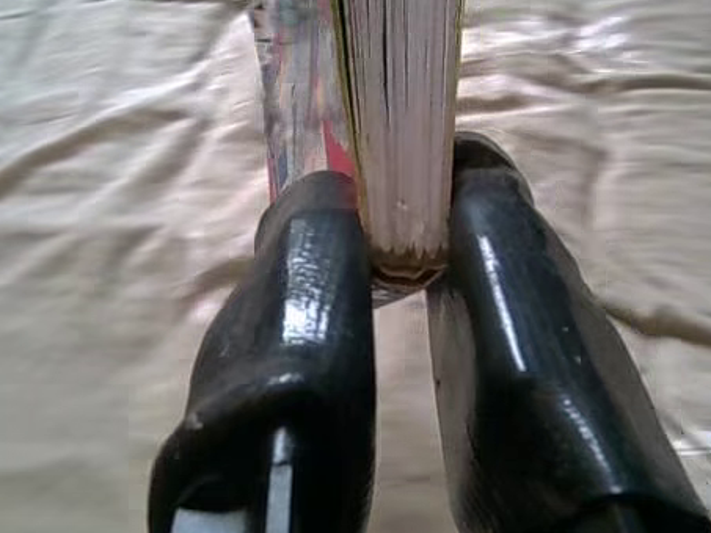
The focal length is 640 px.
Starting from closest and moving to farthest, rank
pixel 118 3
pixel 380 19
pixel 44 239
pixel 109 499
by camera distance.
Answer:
pixel 380 19 → pixel 109 499 → pixel 44 239 → pixel 118 3

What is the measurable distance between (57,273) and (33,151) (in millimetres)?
107

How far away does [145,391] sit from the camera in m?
0.36

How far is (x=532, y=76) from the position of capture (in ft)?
1.53

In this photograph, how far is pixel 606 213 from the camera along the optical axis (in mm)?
405

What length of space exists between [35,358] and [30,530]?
0.10 metres

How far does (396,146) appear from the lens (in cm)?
6.9

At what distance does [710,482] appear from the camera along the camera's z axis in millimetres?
313

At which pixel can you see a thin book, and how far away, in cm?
(388,55), 6.5 cm

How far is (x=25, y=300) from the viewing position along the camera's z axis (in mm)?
389

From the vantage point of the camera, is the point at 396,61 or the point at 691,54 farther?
the point at 691,54

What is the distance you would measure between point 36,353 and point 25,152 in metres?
0.16

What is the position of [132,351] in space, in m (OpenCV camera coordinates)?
(-0.130, 0.050, 0.370)

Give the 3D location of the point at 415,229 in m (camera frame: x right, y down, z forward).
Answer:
(0.007, -0.004, 0.073)

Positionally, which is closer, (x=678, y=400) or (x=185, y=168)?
(x=678, y=400)

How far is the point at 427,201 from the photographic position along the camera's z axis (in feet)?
0.24

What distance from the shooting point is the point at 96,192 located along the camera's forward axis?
0.43 meters

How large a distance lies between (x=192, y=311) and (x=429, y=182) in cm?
32.9
